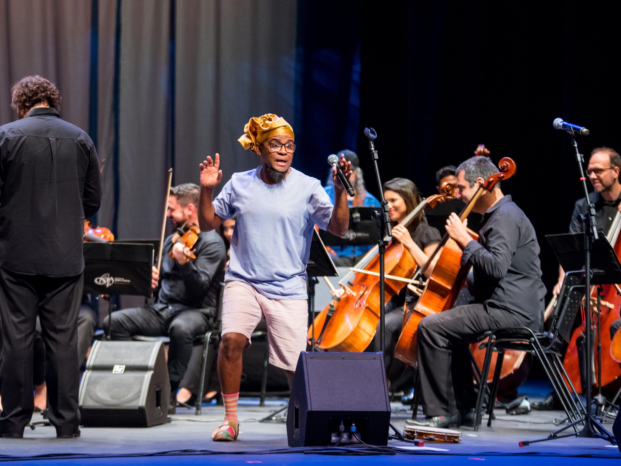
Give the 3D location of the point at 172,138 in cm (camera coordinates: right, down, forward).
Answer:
(-123, -84, 1472)

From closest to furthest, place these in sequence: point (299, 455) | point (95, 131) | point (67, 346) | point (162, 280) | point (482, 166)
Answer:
point (299, 455) < point (67, 346) < point (482, 166) < point (162, 280) < point (95, 131)

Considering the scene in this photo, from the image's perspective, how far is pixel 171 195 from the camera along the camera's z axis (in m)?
11.7

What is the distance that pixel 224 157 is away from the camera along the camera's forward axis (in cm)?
1468

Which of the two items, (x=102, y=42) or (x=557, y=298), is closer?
(x=557, y=298)

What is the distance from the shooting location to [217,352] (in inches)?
469

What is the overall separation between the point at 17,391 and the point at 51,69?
7092 millimetres

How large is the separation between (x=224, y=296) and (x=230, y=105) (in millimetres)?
7026

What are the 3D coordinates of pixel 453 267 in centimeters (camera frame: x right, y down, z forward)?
(78, 19, 910)

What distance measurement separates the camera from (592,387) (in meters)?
10.9

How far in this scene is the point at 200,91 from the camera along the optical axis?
48.2 ft

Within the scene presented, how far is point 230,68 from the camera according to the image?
14857 millimetres

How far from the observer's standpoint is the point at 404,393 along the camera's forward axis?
41.3 feet

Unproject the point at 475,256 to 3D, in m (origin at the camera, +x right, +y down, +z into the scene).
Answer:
(0.87, 0.12, 8.73)

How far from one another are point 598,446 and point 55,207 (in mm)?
2739

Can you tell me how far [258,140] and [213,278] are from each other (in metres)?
3.69

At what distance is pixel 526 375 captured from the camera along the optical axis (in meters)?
11.0

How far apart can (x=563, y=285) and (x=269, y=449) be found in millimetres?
2648

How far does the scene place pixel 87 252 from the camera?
32.3 ft

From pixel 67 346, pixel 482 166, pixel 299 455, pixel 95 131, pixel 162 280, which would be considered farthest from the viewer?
pixel 95 131

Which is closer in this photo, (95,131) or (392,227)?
(392,227)

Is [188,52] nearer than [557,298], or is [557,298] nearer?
[557,298]

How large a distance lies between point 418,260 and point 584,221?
6.07 feet
